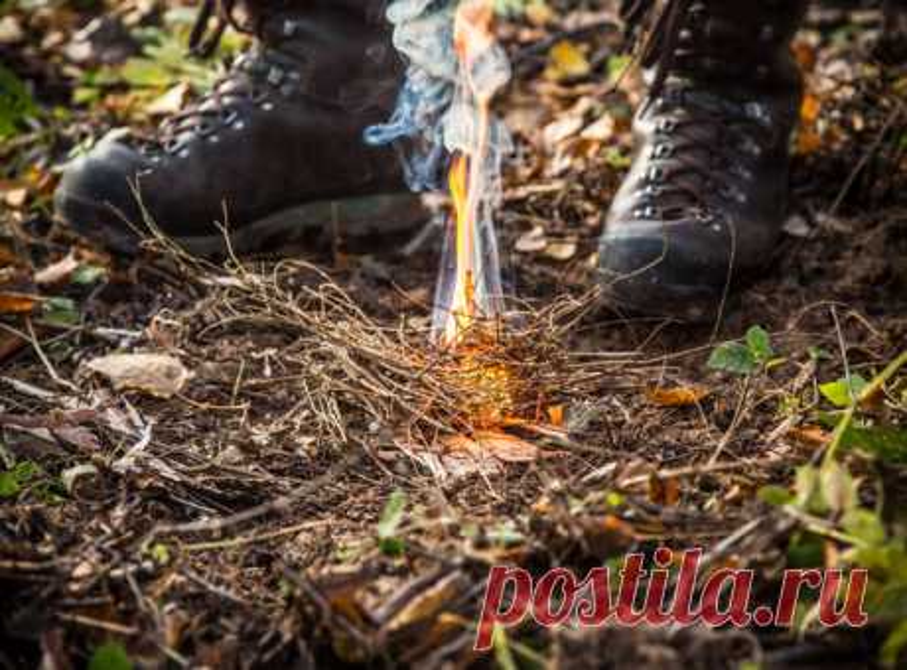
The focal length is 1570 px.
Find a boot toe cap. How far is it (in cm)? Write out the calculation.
Location: (663, 272)
Opposite edges: (600, 257), (724, 288)
Size in pixels = √((724 − 600)² + (288 − 257)²) = 128 px
Physical size ≈ 8.9 cm
Distance from the camera = focal length × physical size / size in pixels = 1570 × 8.9 / 128 = 109.2 cm
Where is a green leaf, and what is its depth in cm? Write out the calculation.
Location: (391, 523)
Opposite edges: (387, 554), (397, 489)
Size in pixels = √((397 − 387)² + (554 − 489)²) = 66 px
Physical size ≈ 3.4 cm
Distance from the camera = focal length × physical size / size in pixels = 1570 × 3.4 / 66 = 80.9 cm
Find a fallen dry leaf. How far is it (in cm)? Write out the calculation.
Location: (142, 373)
Opposite edges: (87, 363), (188, 379)
Size in pixels = √((188 − 87)² + (379 − 363)²) = 102 px
Physical size ≈ 6.6 cm
Distance from the camera = focal length × physical size / size in pixels = 1570 × 6.6 / 102 = 101.6 cm
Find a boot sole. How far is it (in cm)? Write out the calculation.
Location: (263, 229)
Opposite edges: (73, 229), (428, 217)
Size in pixels = √((428 − 73)² + (229 − 217)²) = 355 px
Physical size ≈ 27.9 cm
Distance from the camera = focal length × physical size / size in pixels = 1570 × 27.9 / 355 = 123.4 cm
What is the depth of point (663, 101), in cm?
119.8
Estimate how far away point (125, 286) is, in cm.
116.2
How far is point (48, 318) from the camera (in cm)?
110.1
